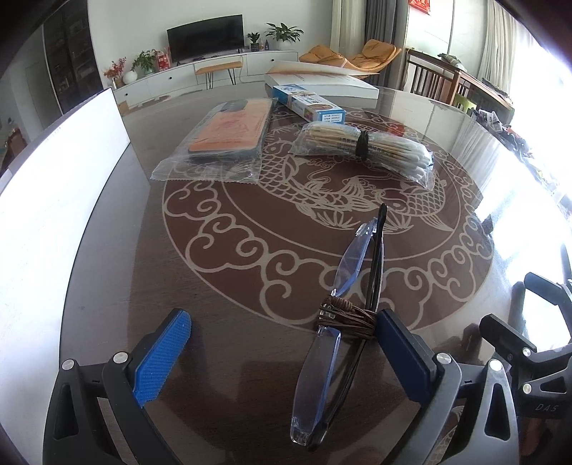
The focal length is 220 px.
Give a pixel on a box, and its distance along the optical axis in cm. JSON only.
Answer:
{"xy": [309, 104], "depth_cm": 23.3}

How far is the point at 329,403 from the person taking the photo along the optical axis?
0.291ft

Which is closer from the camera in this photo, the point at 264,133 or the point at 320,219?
the point at 320,219

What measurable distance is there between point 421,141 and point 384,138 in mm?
140

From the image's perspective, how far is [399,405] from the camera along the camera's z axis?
0.083m

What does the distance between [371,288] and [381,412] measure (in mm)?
75

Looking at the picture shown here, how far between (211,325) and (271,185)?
11.7 cm

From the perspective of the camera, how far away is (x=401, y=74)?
155.5cm

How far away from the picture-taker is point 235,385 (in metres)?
0.095

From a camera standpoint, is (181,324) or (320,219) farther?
(320,219)

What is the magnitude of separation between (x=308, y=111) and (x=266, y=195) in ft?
0.491

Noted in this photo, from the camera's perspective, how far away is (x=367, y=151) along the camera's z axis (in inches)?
6.88

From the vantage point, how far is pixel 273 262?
0.136 m

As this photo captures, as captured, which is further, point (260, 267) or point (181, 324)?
point (260, 267)

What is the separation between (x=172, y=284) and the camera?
12.7cm

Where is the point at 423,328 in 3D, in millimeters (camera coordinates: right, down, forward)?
(88, 51, 108)

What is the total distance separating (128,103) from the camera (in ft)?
5.806

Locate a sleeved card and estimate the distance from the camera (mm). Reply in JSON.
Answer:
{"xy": [229, 129], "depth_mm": 214}

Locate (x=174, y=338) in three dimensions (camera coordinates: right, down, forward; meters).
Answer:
(-0.052, 0.045, 0.091)
